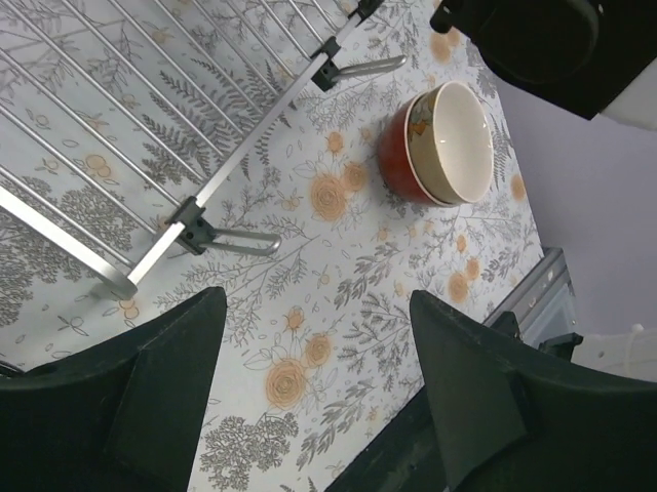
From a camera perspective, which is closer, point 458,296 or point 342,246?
point 342,246

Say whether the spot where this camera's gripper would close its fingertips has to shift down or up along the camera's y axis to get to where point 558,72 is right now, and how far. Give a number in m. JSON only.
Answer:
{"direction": "up", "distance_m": 0.084}

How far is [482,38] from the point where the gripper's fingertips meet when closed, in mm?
117

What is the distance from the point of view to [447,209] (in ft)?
1.615

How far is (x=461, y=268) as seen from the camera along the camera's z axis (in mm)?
503

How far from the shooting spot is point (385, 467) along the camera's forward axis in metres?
0.397

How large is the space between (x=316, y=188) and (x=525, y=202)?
0.397 meters

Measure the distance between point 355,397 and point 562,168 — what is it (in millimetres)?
475

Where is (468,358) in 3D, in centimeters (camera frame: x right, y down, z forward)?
(3.4, 2.5, 9.2)

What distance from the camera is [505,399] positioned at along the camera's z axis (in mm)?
74

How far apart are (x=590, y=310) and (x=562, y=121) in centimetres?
32.4

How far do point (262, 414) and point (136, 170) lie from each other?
21.1 cm

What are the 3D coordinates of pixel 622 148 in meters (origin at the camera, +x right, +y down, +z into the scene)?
(0.410, -0.138, 0.540)

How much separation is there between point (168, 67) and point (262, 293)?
0.618 feet

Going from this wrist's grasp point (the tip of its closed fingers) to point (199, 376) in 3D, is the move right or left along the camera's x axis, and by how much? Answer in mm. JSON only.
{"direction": "left", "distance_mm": 35}

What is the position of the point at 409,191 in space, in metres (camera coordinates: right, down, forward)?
(0.085, -0.056, 0.388)

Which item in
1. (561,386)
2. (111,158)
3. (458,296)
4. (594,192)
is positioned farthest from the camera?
(594,192)

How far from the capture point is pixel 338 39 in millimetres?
306

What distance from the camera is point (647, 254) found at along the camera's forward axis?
0.578 meters

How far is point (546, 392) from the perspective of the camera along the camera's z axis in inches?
2.40

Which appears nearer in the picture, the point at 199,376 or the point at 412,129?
the point at 199,376

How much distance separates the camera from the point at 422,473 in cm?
42.7

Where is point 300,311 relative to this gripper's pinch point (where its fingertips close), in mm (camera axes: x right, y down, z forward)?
(-16, 36, 205)

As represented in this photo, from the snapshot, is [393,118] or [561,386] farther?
[393,118]

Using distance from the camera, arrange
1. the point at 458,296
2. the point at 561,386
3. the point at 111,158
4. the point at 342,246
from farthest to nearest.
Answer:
the point at 458,296 > the point at 342,246 > the point at 111,158 > the point at 561,386

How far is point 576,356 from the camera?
38.9cm

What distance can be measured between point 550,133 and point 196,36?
0.517 m
